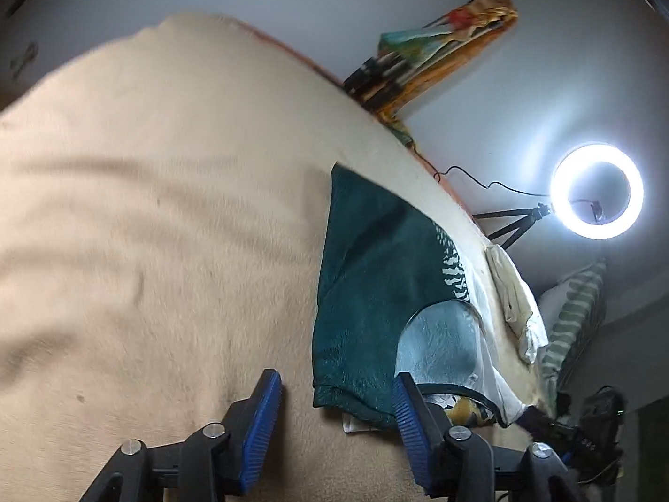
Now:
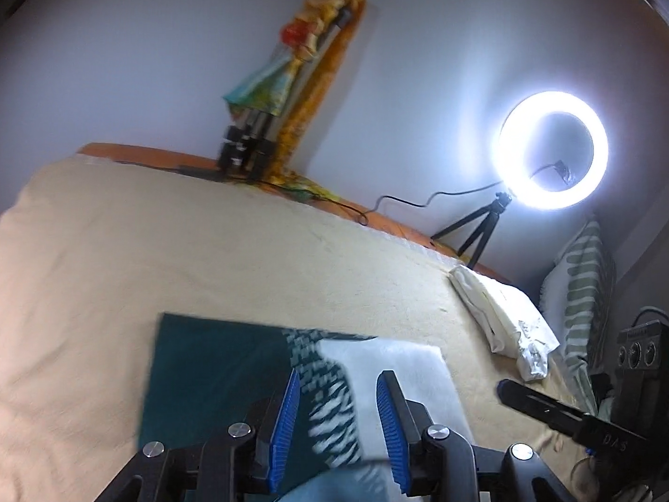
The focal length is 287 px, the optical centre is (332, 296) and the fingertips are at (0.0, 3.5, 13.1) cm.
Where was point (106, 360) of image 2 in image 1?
[287, 185]
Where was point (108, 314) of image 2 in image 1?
[274, 152]
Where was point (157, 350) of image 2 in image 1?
[331, 195]
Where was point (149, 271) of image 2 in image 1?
[307, 136]
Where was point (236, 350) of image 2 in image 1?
[393, 215]
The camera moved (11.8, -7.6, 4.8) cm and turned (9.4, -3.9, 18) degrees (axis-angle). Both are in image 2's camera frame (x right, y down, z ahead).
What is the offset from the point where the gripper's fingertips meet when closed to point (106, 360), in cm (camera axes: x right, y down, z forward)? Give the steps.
In image 1: (287, 185)
Lens distortion: too large to triangulate
Estimated depth ≈ 14.8 cm
Right of the camera ≈ -15.5 cm
Down from the camera ≈ 4.4 cm
From the fingertips = (right, down, depth) - fingertips = (-15.5, 4.4, 14.8) - (0.0, 3.5, 13.1) = (-15.5, 0.9, 1.7) cm
Would the fingertips close on that exact spot? no
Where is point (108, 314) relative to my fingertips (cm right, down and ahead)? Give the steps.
In image 1: (274, 152)
Lens distortion: too large to triangulate
Estimated depth ≈ 16.7 cm
Right of the camera ≈ -16.9 cm
Down from the camera ≈ 1.4 cm
From the fingertips = (right, down, depth) - fingertips = (-16.9, 1.4, 16.7) - (0.0, 3.5, 13.1) = (-16.9, -2.1, 3.6) cm
Would the fingertips close on that exact spot? no
